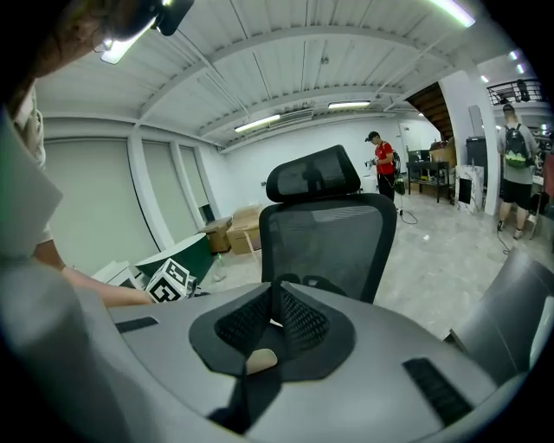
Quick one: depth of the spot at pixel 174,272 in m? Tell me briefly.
About 0.22m from the camera.
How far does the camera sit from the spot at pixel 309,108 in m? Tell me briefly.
That's 2.95m.
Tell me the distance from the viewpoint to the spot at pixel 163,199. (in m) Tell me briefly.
2.07m from the camera.
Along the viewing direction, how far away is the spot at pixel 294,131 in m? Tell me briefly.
About 3.87m.
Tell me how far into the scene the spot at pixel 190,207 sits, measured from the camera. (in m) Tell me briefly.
Depth: 2.69m.
